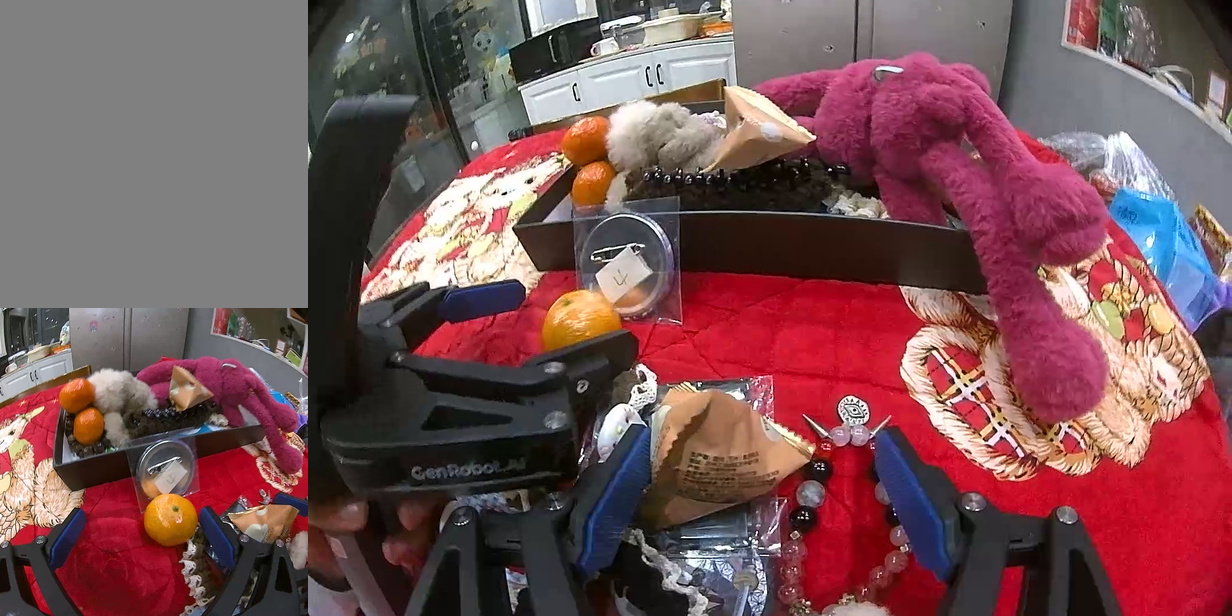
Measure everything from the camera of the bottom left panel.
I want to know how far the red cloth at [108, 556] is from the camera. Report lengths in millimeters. approximately 87mm
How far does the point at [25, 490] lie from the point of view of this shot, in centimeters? approximately 10.5cm
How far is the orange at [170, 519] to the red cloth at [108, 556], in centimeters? approximately 5.5cm
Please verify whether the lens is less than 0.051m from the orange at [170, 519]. no
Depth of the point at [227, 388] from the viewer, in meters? approximately 0.163m
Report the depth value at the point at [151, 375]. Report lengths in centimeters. approximately 18.4cm
